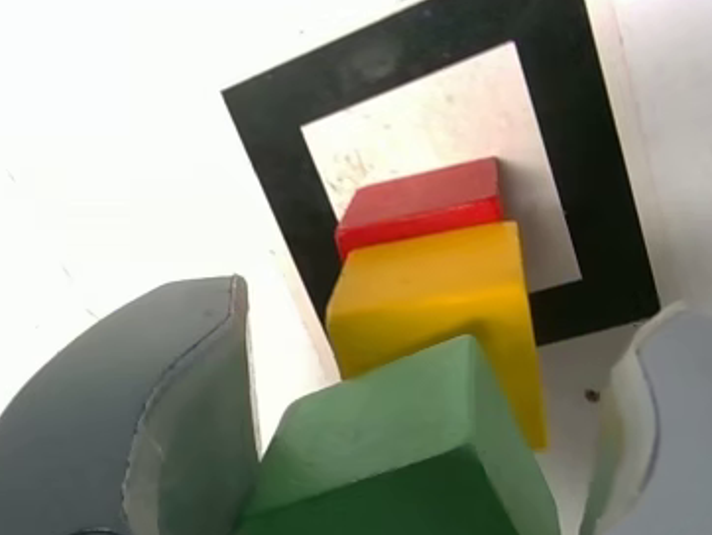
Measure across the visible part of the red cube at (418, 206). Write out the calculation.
True size ≈ 4.0 cm
Edges: (338, 226), (500, 187)
Apparent size = √((500 - 338)² + (226 - 187)²) = 167 px
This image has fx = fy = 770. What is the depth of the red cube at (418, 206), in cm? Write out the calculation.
Depth = focal length · true size / apparent size = 770 · 4.0 / 167 = 18.4 cm
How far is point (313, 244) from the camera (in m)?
0.24
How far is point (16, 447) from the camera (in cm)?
8.7
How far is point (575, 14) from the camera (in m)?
0.19
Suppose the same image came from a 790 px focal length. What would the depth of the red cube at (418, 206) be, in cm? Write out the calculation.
Depth = focal length · true size / apparent size = 790 · 4.0 / 167 = 18.9 cm
